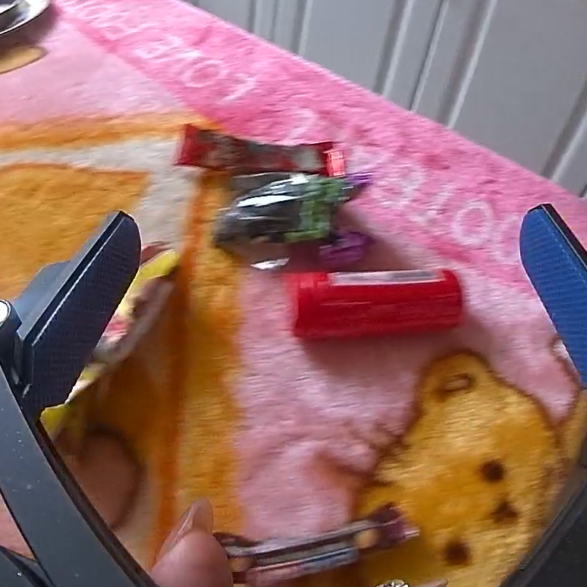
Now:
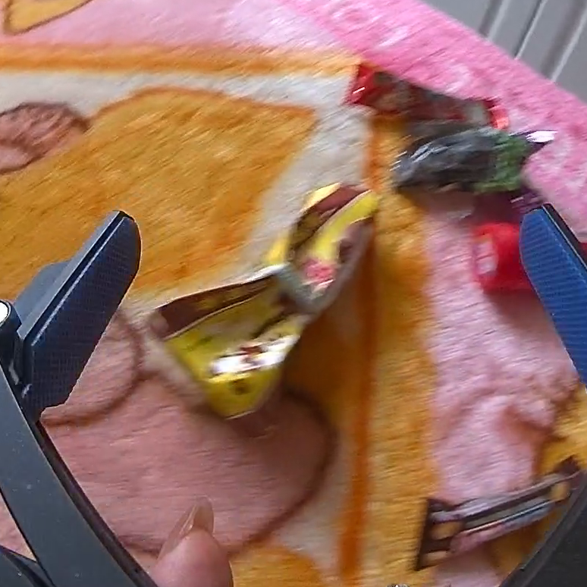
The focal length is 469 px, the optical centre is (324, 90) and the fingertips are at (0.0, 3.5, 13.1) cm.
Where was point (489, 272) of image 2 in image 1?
[297, 320]
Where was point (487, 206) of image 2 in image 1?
[299, 255]
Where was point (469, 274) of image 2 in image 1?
[282, 322]
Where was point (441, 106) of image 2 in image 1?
[266, 157]
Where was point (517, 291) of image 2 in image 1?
[327, 339]
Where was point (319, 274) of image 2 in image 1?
[115, 327]
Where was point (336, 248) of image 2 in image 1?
[131, 304]
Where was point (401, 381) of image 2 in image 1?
[207, 423]
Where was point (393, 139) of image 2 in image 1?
[218, 195]
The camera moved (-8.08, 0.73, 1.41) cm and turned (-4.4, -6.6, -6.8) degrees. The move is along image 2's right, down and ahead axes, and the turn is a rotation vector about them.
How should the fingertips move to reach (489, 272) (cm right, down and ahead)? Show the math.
In image 1: (297, 320)
Lens distortion: too large to triangulate
Estimated depth ≈ 20.1 cm
Right of the camera ≈ 7.9 cm
Down from the camera ≈ 8.7 cm
Offset = (right, down, depth) − fingertips = (7.9, 8.7, 20.1) − (0.0, 3.5, 13.1) = (7.9, 5.2, 7.0) cm
Is that point where the fingertips would close? no
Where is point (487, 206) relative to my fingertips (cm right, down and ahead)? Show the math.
In image 1: (299, 255)
Lens distortion: too large to triangulate
Estimated depth ≈ 24.2 cm
Right of the camera ≈ 9.0 cm
Down from the camera ≈ 6.4 cm
Offset = (right, down, depth) − fingertips = (9.0, 6.4, 24.2) − (0.0, 3.5, 13.1) = (9.0, 2.9, 11.1) cm
Is that point where the fingertips would close? no
